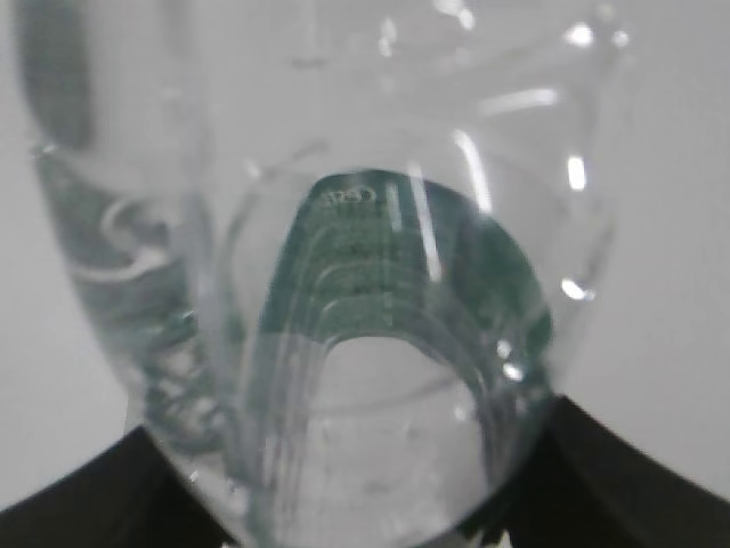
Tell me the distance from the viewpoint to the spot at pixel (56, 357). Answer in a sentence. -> Looking through the camera, the spot at pixel (56, 357) is about 0.385m away.
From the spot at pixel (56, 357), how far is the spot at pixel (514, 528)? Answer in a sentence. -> The estimated distance from the spot at pixel (514, 528) to the spot at pixel (56, 357) is 0.373m.
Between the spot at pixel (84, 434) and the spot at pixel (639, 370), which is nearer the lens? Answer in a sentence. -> The nearer to the camera, of the spot at pixel (639, 370) and the spot at pixel (84, 434), is the spot at pixel (639, 370).
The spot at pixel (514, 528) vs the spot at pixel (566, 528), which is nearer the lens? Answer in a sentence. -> Comparing the spot at pixel (514, 528) and the spot at pixel (566, 528), the smaller distance from the camera belongs to the spot at pixel (566, 528).
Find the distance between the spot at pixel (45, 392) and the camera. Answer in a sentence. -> The estimated depth of the spot at pixel (45, 392) from the camera is 0.371m.
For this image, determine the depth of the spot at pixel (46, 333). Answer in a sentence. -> Seen from the camera, the spot at pixel (46, 333) lies at a depth of 0.373m.
